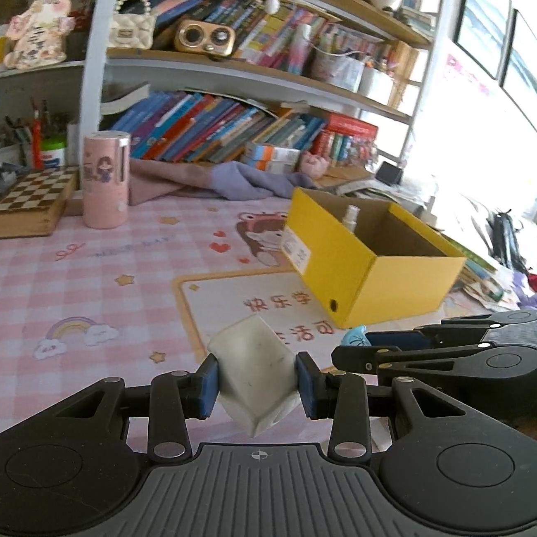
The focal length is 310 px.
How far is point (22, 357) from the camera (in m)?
0.25
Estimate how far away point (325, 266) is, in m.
0.43
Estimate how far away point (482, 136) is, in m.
1.36
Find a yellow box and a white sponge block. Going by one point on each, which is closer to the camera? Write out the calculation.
Yellow box: at (391, 269), depth ≈ 36.6 cm
White sponge block: at (258, 392), depth ≈ 13.3 cm
Comparison: 13.3 < 36.6
Closer: white sponge block
